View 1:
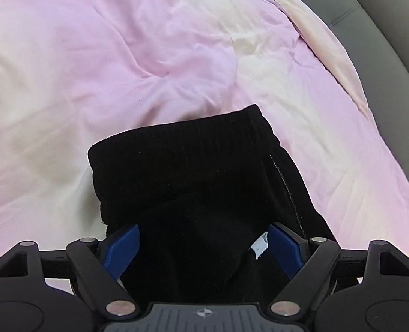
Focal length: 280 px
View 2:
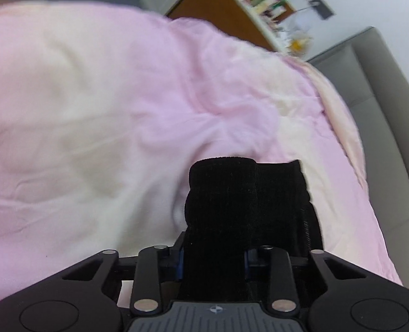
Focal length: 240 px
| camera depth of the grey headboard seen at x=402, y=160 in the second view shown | 82.0 cm |
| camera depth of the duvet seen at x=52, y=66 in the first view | 20.7 cm |
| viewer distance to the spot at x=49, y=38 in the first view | 21.2 cm |
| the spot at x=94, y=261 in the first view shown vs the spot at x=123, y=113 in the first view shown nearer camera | the spot at x=94, y=261 in the first view shown |
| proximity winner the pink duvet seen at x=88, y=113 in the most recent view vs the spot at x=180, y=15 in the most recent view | the pink duvet seen at x=88, y=113 in the most recent view |
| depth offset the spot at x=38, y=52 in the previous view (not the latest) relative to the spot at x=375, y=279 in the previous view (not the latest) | 13.3 cm |
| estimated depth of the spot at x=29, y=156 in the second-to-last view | 17.6 cm |
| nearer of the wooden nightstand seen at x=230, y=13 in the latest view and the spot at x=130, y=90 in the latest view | the spot at x=130, y=90 in the latest view |
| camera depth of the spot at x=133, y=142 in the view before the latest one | 15.8 cm |
